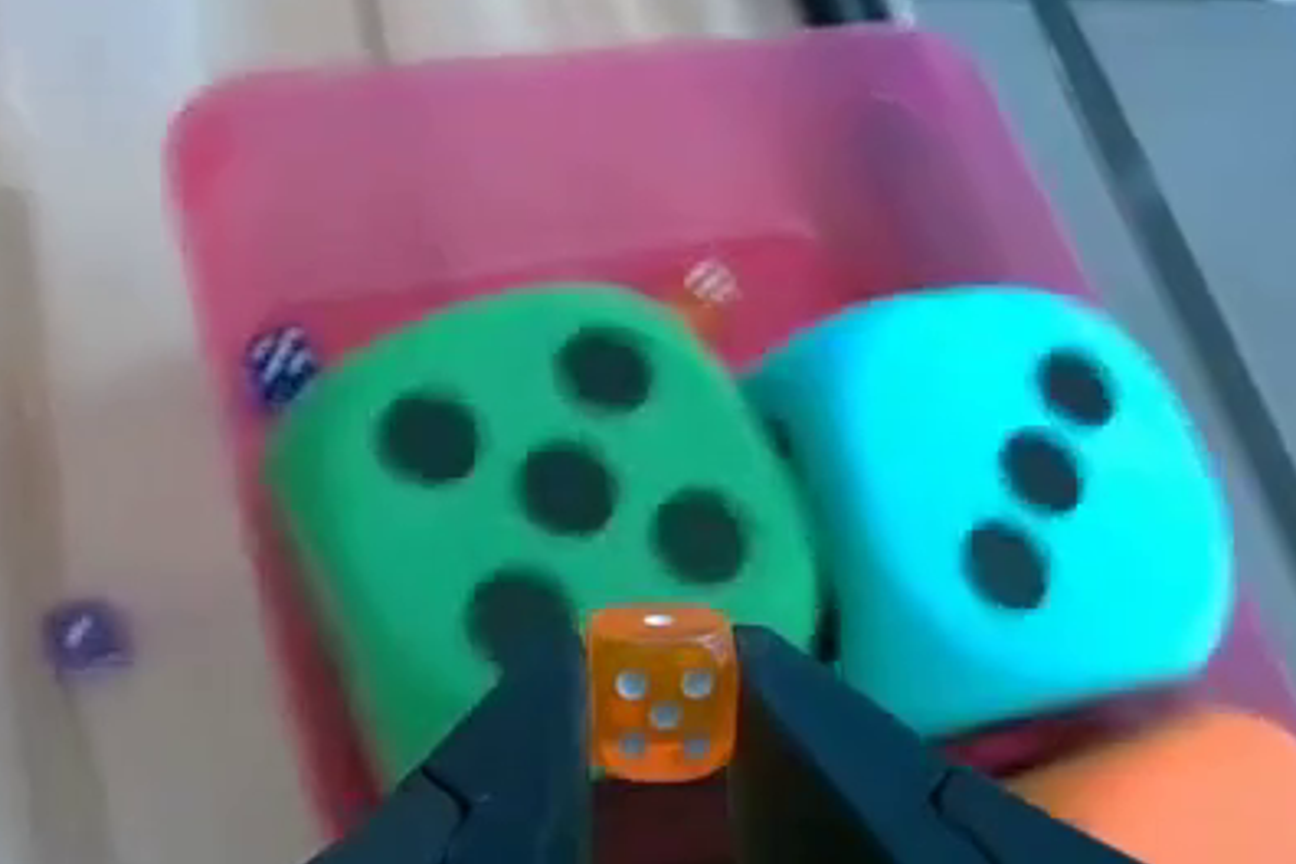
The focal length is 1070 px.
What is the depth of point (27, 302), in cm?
24.7
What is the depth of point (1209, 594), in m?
0.191
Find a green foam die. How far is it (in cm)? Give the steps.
Location: (551, 466)
Edge pixels: (305, 581), (764, 429)
Size in pixels = √((764 - 305)² + (581 - 429)²) = 484 px
Actual size ≈ 8.0 cm
Depth = focal length × actual size / size in pixels = 1070 × 8.0 / 484 = 17.7 cm
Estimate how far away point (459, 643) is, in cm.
15.8
